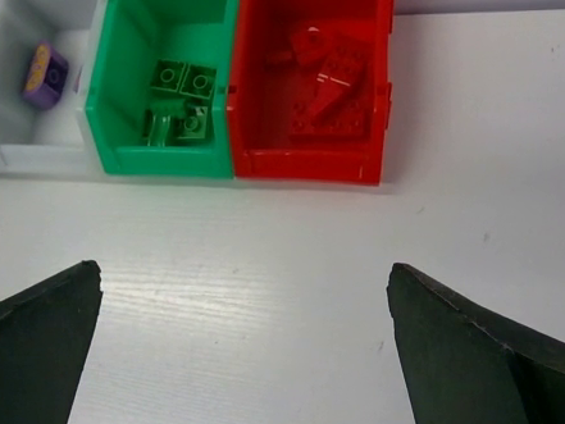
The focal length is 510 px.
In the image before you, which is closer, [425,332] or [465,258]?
[425,332]

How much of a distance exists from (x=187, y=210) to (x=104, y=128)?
0.101m

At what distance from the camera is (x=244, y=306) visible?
1.394 feet

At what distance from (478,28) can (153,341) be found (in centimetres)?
39.6

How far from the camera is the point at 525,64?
0.435m

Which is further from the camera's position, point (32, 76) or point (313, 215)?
point (32, 76)

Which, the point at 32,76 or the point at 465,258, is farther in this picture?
the point at 32,76

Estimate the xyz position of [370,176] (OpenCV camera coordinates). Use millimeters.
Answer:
(69, -28, 399)

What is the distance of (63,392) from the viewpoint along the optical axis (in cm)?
12.2

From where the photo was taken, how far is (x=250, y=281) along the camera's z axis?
42.9cm

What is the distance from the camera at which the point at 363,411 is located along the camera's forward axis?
1.274ft

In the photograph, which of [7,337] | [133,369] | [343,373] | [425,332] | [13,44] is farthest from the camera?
[13,44]

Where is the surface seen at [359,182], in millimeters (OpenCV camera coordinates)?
(61, -23, 406)

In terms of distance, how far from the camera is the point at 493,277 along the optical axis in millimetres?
396

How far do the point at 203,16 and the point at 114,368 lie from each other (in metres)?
0.338

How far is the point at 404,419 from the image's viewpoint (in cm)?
38.2

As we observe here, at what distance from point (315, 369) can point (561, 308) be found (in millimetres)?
191

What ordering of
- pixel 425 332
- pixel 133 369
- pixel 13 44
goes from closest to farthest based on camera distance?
pixel 425 332 < pixel 133 369 < pixel 13 44

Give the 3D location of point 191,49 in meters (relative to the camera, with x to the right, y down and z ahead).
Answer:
(-0.090, -0.161, 0.494)

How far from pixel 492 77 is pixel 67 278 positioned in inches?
16.18

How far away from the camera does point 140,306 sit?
441 millimetres

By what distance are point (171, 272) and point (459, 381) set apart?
1.217 ft

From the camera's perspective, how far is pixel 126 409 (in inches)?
16.54
